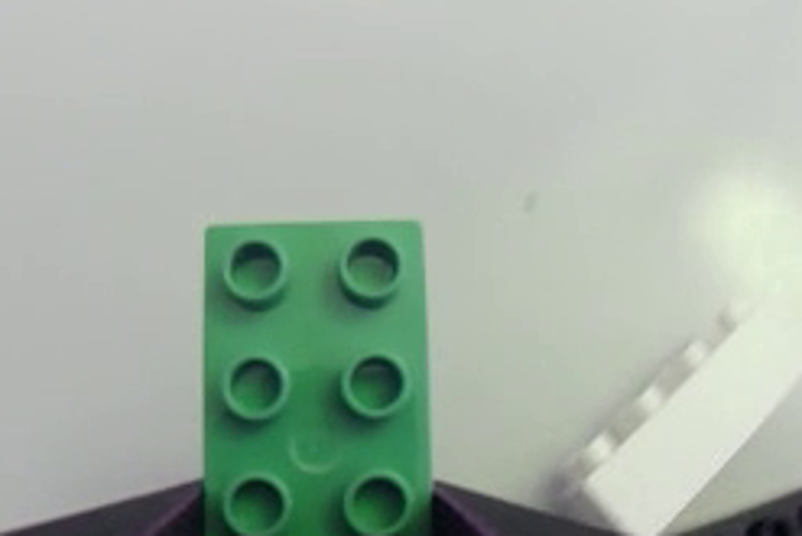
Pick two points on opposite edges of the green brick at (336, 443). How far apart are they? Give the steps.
True size ≈ 2.9 cm
Opposite edges: (206, 443), (426, 443)
Size in the image = 426 − 206 = 220 px
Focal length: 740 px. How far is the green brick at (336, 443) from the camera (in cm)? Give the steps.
Distance = focal length × true size / size in the image = 740 × 2.9 / 220 = 9.8 cm
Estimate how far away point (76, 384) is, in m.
0.193
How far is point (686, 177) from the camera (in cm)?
18.9
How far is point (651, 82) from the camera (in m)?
0.202
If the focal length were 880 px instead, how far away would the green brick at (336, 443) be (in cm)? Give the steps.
Distance = focal length × true size / size in the image = 880 × 2.9 / 220 = 11.6 cm
